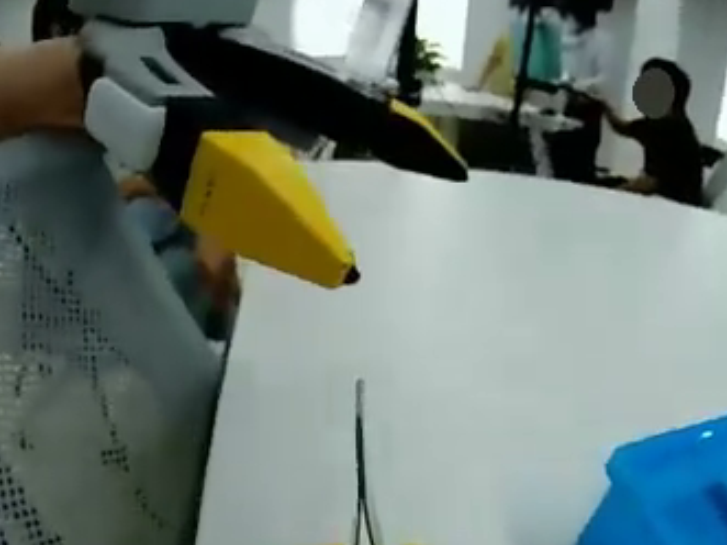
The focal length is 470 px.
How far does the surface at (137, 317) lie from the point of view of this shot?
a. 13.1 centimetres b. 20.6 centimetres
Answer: b.
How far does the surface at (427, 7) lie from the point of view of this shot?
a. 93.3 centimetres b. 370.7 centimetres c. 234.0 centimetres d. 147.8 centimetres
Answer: b.
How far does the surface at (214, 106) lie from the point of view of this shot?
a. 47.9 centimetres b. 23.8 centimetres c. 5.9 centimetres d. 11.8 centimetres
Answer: d.
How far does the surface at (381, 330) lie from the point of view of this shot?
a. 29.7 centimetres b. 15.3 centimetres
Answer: a.
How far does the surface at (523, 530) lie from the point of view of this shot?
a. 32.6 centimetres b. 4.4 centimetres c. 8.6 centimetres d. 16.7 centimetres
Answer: d.
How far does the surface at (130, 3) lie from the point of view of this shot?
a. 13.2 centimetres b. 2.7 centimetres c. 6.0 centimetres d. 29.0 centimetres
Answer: a.
